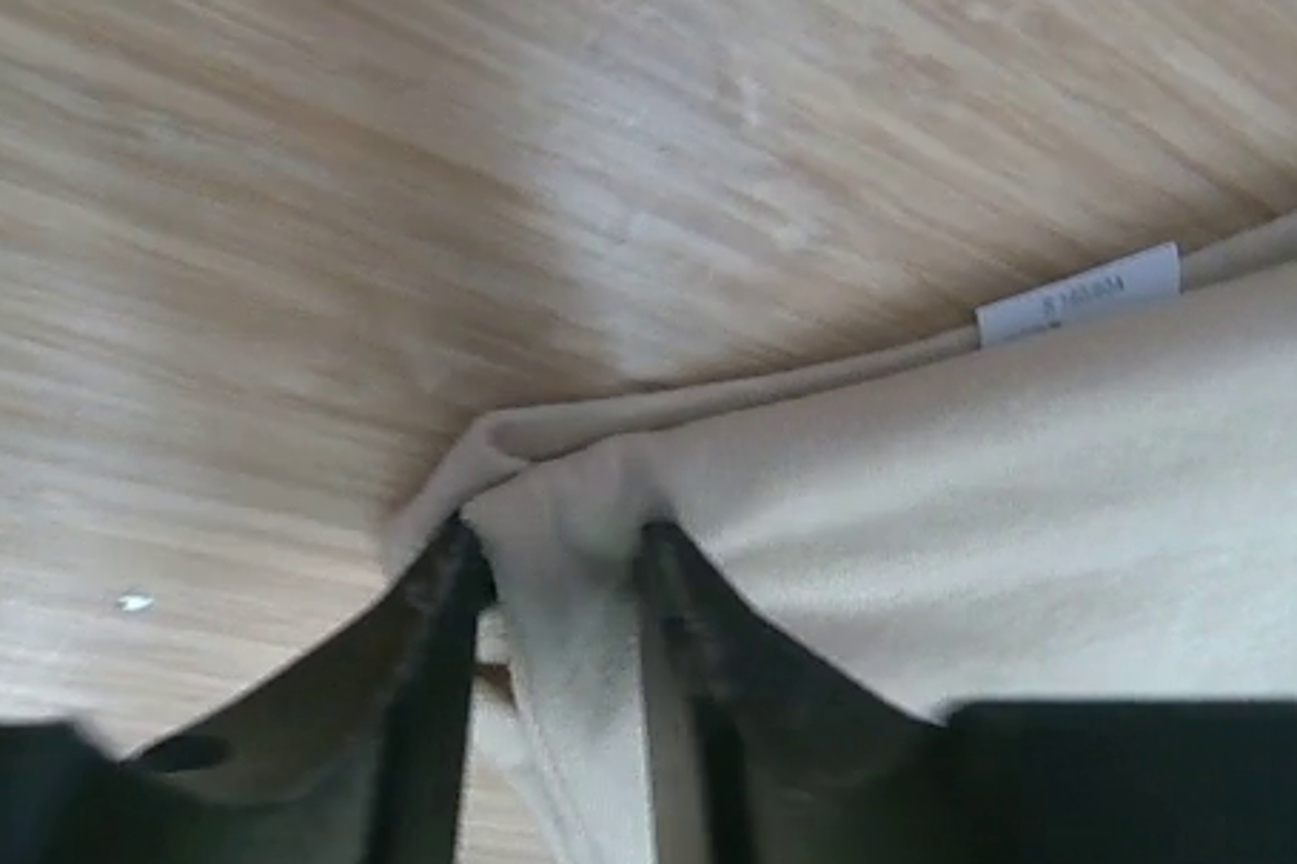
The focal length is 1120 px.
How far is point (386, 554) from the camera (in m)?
0.152
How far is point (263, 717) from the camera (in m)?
0.085
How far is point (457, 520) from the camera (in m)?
0.144
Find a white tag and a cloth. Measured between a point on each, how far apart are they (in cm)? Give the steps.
White tag: at (1141, 278), depth ~ 15.7 cm
Cloth: at (1210, 491), depth ~ 16.9 cm
Gap in the image plane ~ 3.5 cm
Depth gap = 16.9 - 15.7 = 1.2 cm
Straight-line distance = sqrt(gap in the image plane**2 + depth gap**2) = sqrt(3.5**2 + 1.2**2) = 3.7 cm
